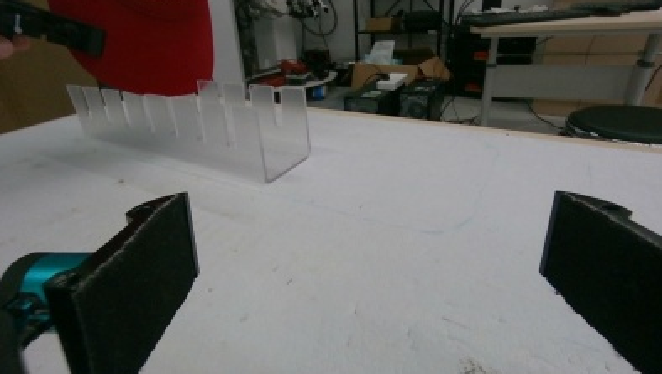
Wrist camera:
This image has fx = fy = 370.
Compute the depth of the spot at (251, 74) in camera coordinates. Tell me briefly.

Roughly 308.4 cm from the viewpoint.

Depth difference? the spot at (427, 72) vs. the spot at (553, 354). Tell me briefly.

239.4 cm, approximately.

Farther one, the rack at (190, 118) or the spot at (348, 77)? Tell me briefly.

That's the spot at (348, 77).

